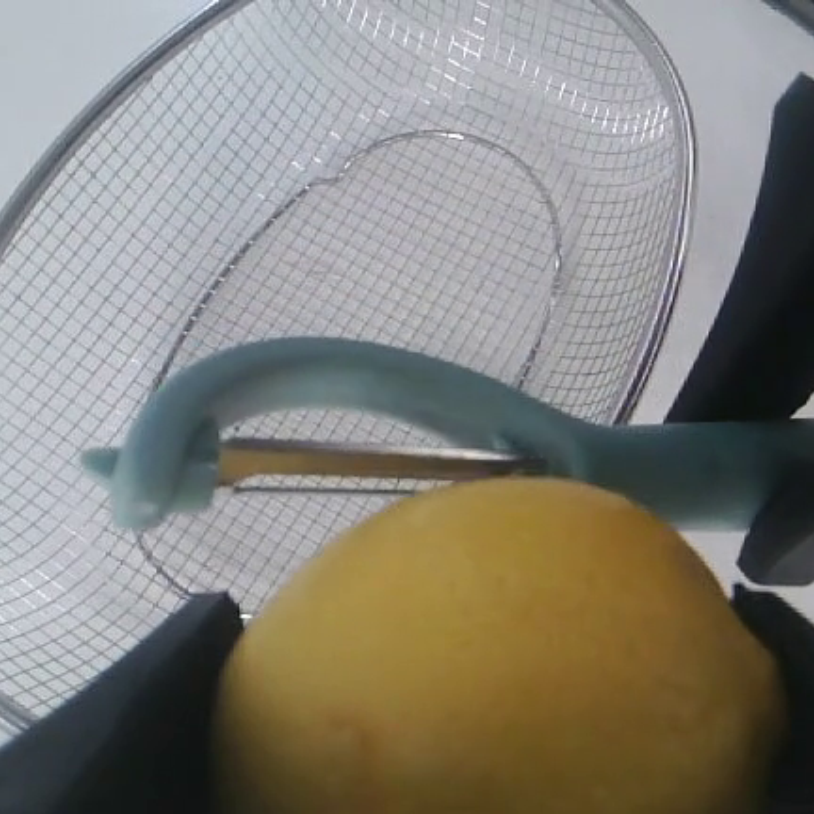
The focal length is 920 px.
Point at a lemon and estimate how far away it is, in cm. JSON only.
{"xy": [505, 698], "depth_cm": 8.2}
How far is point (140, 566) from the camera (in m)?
0.333
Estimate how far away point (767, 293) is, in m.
0.165
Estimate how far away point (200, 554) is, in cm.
33.7
